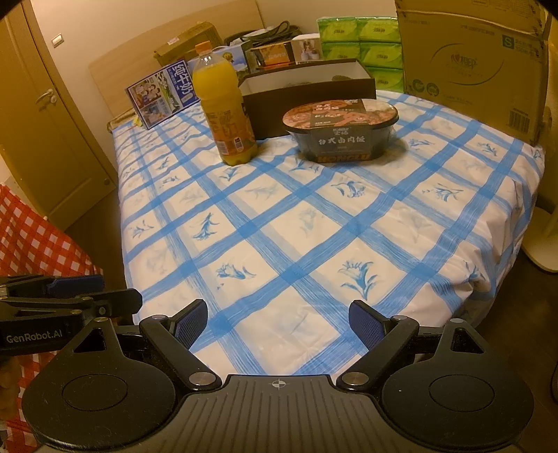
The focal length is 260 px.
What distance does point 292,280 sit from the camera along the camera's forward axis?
0.324 meters

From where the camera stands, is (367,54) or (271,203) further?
(367,54)

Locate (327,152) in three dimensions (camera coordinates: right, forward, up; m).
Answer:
(0.089, 0.448, 0.160)

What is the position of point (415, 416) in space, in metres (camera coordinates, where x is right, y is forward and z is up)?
(0.029, 0.040, -0.037)

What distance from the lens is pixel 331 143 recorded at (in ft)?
1.404

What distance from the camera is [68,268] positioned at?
630mm

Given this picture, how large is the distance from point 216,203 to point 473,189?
458mm

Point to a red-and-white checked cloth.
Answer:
[31,237]

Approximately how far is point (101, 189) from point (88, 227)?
33.5 cm

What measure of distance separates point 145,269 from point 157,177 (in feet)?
1.012

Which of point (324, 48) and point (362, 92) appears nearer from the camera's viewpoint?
point (362, 92)

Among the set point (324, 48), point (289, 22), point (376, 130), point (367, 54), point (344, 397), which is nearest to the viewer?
point (344, 397)

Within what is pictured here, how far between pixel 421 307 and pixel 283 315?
0.159 metres

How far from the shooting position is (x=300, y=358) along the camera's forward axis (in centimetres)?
25.5

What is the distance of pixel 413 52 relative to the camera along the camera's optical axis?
497 mm

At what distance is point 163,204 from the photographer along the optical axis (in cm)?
51.7

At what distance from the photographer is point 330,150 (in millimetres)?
442

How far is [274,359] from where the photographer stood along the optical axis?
0.260 meters
